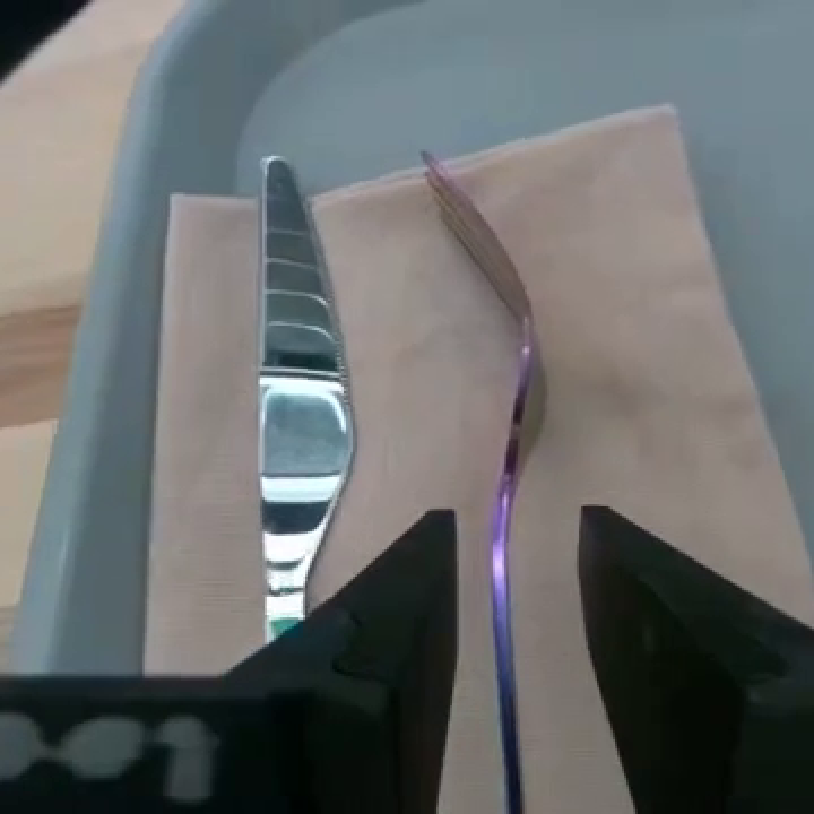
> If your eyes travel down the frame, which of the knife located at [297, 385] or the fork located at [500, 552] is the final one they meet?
The fork.
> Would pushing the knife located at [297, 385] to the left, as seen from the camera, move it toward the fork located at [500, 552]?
No.
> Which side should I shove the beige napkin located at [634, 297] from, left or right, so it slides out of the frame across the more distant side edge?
Right.
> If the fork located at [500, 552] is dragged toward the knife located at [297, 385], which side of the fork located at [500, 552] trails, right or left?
Right.
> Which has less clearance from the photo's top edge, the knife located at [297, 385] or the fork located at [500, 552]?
The knife.
